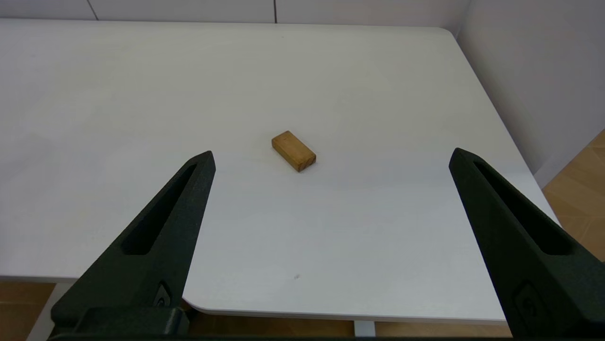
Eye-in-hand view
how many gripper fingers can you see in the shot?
Two fingers
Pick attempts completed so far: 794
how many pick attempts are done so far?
794 pick attempts have been completed so far.
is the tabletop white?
Yes, it's white
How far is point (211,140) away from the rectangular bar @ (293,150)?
12.5 centimetres.
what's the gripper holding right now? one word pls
Nothing
